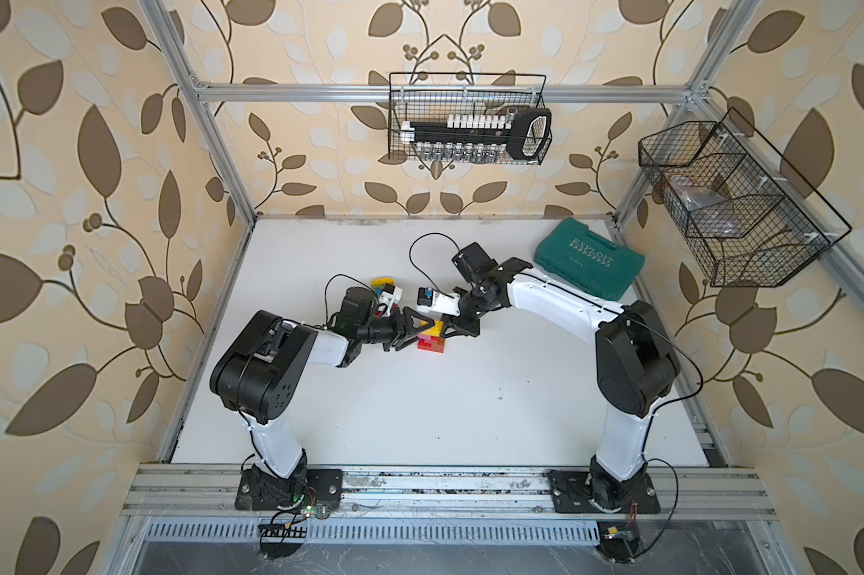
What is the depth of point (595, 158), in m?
1.092
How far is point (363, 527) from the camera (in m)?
0.720
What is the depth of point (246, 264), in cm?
113.2
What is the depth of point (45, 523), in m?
0.608
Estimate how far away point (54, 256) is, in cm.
60.3
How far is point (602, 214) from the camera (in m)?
1.260
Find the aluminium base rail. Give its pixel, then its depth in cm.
(168, 505), 74.1 cm
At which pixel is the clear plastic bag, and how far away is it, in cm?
(691, 197), 73.9 cm
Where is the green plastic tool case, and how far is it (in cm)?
(570, 251), 108.4 cm
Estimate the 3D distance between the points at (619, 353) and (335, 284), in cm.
55.5
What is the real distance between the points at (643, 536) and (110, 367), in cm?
101.7
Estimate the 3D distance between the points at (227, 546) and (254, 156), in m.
0.904
